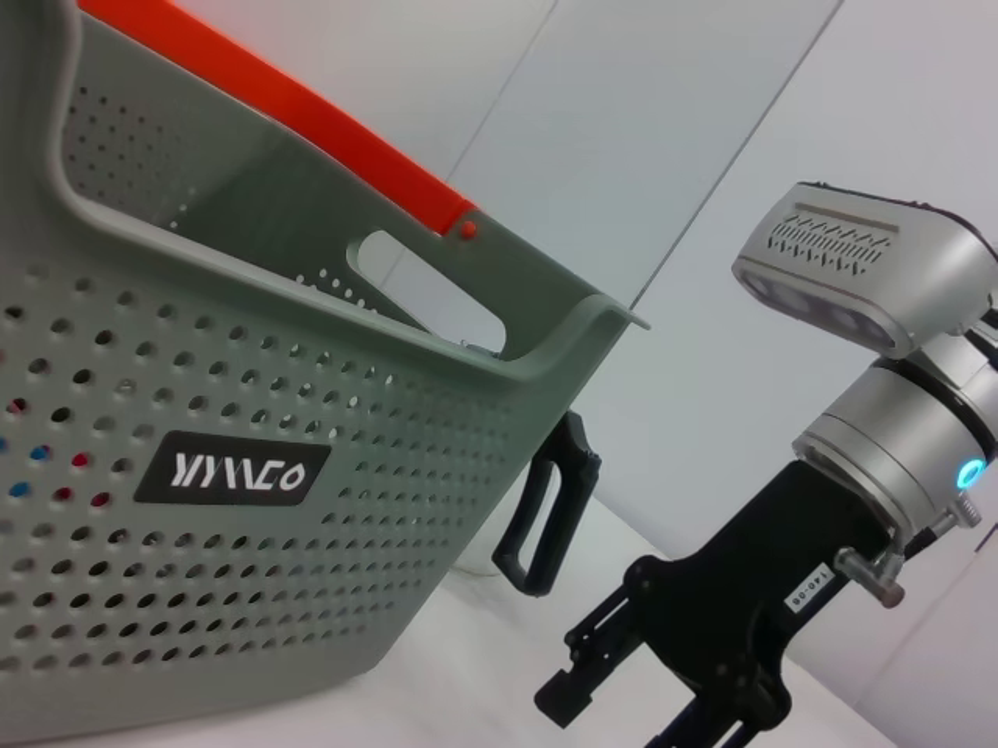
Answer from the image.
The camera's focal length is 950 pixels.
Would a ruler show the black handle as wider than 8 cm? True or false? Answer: False
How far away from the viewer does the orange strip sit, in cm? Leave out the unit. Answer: 43.2
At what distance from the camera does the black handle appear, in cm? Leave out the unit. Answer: 54.5
